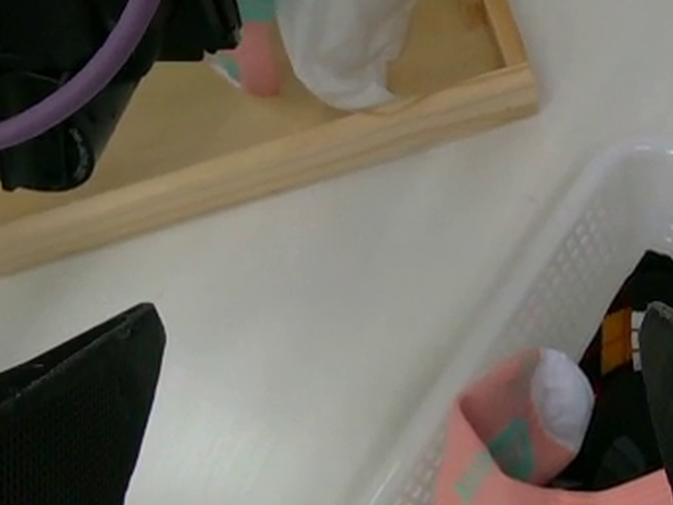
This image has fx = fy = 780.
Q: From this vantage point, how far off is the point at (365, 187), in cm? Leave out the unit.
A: 60.5
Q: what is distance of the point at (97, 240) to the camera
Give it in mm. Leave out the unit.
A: 644
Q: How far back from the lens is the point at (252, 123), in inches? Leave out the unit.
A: 25.7
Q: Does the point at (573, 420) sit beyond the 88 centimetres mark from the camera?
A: nope
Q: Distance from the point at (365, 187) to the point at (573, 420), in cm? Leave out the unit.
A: 24.6
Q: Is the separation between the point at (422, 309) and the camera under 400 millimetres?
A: nope
